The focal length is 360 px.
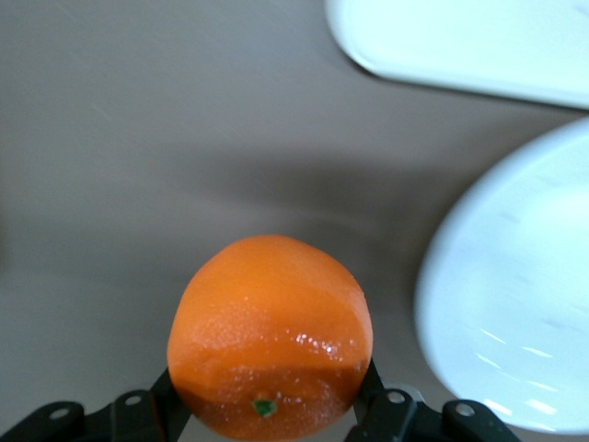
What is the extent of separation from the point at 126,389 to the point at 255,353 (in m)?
0.244

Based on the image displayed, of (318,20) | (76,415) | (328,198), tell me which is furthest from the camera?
(328,198)

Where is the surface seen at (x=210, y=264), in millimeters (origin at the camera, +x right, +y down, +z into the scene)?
(-32, 15, 132)

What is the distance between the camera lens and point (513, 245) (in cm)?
22.7

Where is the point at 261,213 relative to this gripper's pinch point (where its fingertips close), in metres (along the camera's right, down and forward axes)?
(-0.013, -0.070, 0.069)

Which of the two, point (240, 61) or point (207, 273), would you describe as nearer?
point (207, 273)

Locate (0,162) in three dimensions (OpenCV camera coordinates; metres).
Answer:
(-0.189, -0.040, 0.225)

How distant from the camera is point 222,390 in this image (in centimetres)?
10.7

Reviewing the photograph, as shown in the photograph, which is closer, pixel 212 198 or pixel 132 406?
pixel 132 406

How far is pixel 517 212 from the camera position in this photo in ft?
0.707

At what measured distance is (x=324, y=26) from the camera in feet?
0.637

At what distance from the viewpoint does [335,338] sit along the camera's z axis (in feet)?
0.370

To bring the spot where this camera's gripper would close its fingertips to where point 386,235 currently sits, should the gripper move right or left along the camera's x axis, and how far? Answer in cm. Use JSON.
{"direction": "right", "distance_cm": 7.0}

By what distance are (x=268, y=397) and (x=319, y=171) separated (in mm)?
145

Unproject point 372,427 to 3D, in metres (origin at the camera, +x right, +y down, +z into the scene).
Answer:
(0.019, 0.053, 0.092)

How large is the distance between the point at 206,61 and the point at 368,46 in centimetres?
9.1

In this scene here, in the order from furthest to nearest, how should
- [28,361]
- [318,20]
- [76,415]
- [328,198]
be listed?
[28,361]
[328,198]
[318,20]
[76,415]

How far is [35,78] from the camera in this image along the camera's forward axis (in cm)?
20.7

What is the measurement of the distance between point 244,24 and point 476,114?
0.143 meters

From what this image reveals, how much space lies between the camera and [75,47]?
20.1 cm

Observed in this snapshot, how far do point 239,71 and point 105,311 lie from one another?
198mm

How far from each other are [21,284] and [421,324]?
0.948 feet

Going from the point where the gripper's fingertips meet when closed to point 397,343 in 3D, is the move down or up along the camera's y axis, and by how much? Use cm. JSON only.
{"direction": "down", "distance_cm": 2.8}

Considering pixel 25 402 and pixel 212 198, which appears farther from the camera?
pixel 25 402

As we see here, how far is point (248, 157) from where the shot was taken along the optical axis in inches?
8.70

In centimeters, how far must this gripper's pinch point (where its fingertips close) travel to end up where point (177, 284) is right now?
11.9

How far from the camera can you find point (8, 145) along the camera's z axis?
8.71 inches
